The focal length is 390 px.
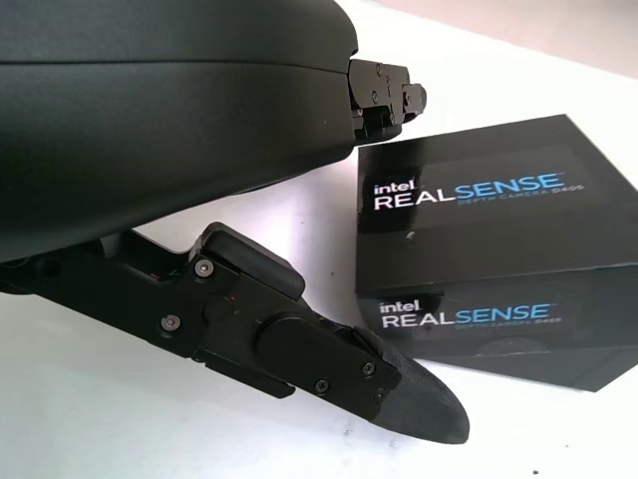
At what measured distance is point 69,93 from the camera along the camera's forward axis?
46 mm

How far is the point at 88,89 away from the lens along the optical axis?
0.153 feet

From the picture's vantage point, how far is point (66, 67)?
0.149ft
